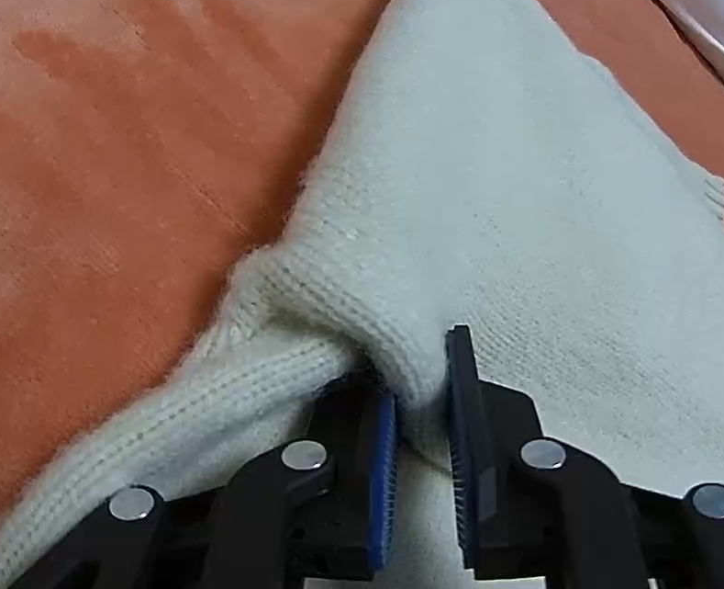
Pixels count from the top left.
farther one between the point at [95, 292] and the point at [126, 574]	The point at [95, 292].
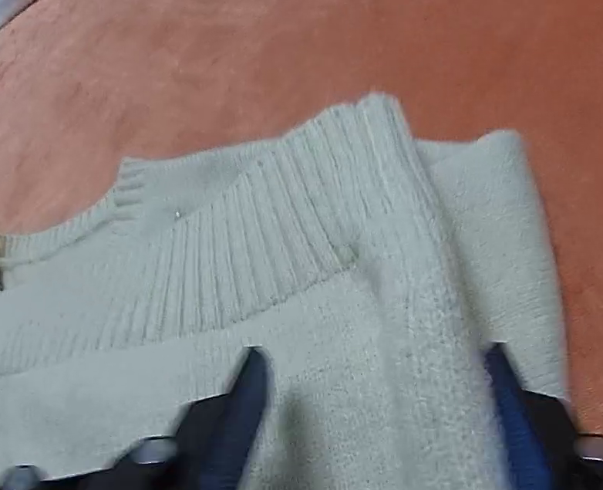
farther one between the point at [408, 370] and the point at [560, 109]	The point at [560, 109].
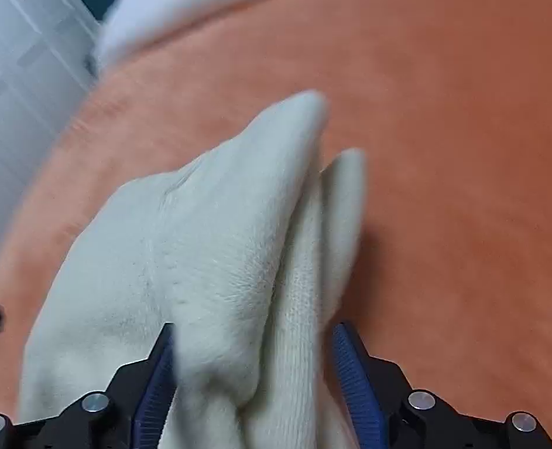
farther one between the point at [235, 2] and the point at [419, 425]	The point at [235, 2].
